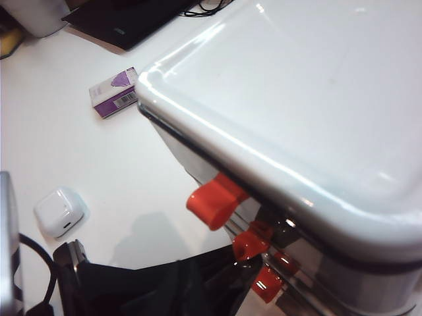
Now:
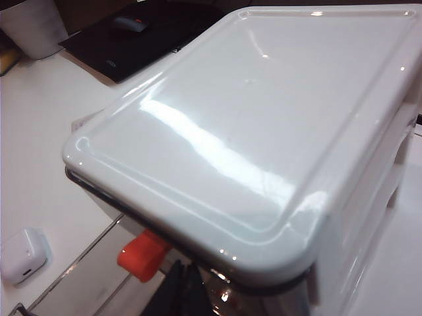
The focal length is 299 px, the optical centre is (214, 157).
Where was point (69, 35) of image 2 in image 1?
[71, 11]
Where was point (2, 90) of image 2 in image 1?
[11, 69]
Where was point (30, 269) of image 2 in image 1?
[70, 222]
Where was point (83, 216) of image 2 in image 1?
[113, 173]
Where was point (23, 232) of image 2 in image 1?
[58, 189]
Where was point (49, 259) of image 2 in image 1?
[86, 214]
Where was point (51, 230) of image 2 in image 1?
[84, 188]
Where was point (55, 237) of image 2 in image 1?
[89, 194]
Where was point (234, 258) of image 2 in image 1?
moved
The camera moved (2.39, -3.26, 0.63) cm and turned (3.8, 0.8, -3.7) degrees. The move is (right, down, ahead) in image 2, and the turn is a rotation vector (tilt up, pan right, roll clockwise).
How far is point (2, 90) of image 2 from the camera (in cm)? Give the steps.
Same point in image 1: (11, 69)
Lens distortion: small
Corrected for the turn = (11, 69) rotated by (-3.8, -0.8, 3.7) degrees = (14, 77)
Shift in y = 77 − 90 = -13 px
Pixels from centre = 77 − 157 = -80 px
Depth = (focal length × move down − pixels from centre × move ahead) ÷ shift = (299 × (-3.26) − (-80) × 0.63) ÷ (-13) = (-974.74 − (-50.4)) ÷ (-13) = -924.34 ÷ (-13) = 71.1 cm
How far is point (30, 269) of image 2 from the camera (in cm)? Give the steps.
Same point in image 1: (70, 222)
Lens distortion: small
Corrected for the turn = (70, 222) rotated by (-3.8, -0.8, 3.7) degrees = (58, 234)
Shift in y = 234 − 269 = -35 px
Pixels from centre = 234 − 157 = 77 px
Depth = (focal length × move down − pixels from centre × move ahead) ÷ shift = (299 × (-3.26) − 77 × 0.63) ÷ (-35) = (-974.74 − 48.51) ÷ (-35) = -1023.25 ÷ (-35) = 29.2 cm
